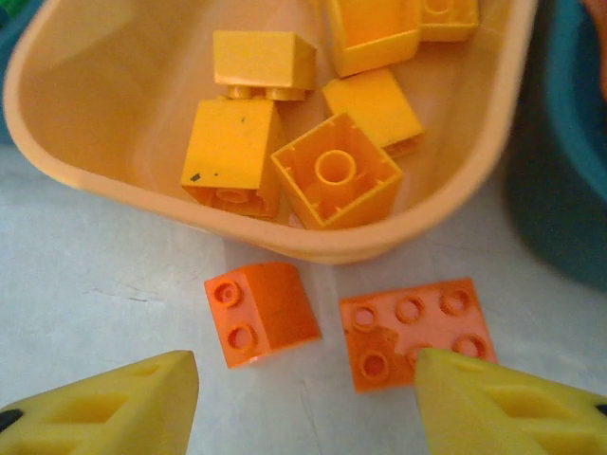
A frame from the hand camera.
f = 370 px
Where along the depth axis is the yellow tub at column 396, row 239, counting from the camera? A rough figure will do. Tell me briefly.
Answer: Approximately 0.09m.
Ranking the surface at column 352, row 210 and the surface at column 463, row 248 by distance from the camera, which comes out farther? Tell me briefly.
Answer: The surface at column 463, row 248 is deeper.
distance from camera to the orange plate at column 417, row 330? A rough figure will do. Tell me briefly.
Answer: Looks like 0.13m.
What's the distance to the curved orange brick at column 261, row 311 from the camera position? A rough figure will do. Tell me briefly.
Answer: Somewhere near 0.13m.
What's the range from the camera to the surface at column 455, row 390? A rough figure will do. Tell me briefly.
Answer: I'd estimate 0.07m.
